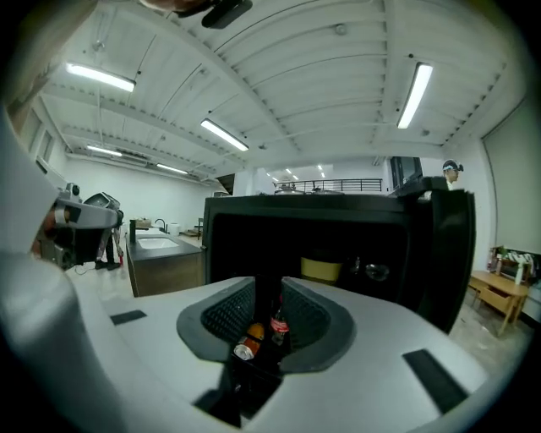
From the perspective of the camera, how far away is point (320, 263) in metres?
0.288

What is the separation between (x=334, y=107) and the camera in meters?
1.685

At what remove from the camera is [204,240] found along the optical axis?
27.3 centimetres

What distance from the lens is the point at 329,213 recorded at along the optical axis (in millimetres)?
164

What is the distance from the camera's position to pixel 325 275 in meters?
0.279

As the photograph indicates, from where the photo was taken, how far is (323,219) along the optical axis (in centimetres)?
16.7

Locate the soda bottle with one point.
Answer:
(278,326)

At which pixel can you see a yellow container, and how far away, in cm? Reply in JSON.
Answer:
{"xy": [319, 269], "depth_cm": 28.7}

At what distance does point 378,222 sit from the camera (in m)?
0.135

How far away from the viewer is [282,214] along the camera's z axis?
19.4cm

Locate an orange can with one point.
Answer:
(248, 343)
